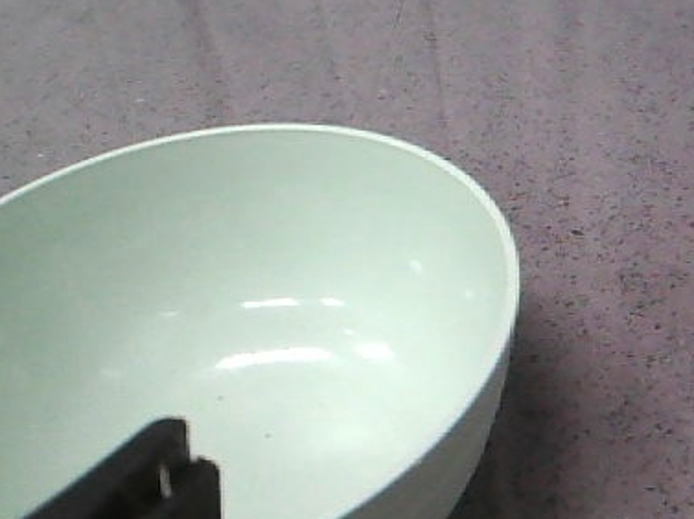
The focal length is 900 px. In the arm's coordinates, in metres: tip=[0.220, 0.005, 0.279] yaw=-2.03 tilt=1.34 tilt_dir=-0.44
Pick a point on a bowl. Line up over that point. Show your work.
Bowl: at (299, 289)
Going straight down, the gripper lands: below the image
Gap right in the image ≈ -0.088 m
Gap up in the image ≈ 0.210 m
Image right, in the arm's axes = (cos(yaw), sin(yaw)) = (cos(-2.03), sin(-2.03)) = (-0.443, -0.896)
Image up, in the arm's axes = (-sin(yaw), cos(yaw)) = (0.896, -0.443)
Move = gap right × image right + gap up × image up = -0.088 × (-0.443, -0.896) + 0.210 × (0.896, -0.443) = (0.227, -0.014) m
Goal = tip + move = (0.220, 0.005) + (0.227, -0.014) = (0.447, -0.009) m
Distance to move = √(0.227² + (-0.014)²) = 0.227 m
Already lined up (within 0.02 m)? 0.227 ≥ 0.02, so no
